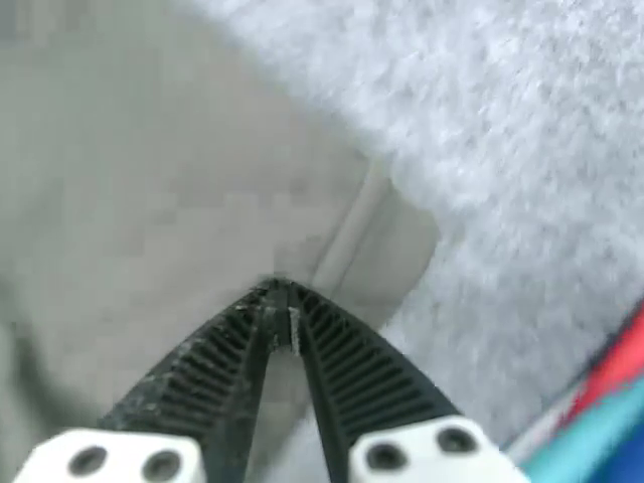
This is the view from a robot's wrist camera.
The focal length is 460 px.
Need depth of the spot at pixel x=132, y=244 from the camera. 5.6 in
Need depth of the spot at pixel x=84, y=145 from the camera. 5.4 in
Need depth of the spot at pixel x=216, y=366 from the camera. 3.8 in
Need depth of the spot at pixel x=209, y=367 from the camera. 3.8 in
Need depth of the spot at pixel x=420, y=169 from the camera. 5.9 in
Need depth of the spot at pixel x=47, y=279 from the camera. 5.7 in
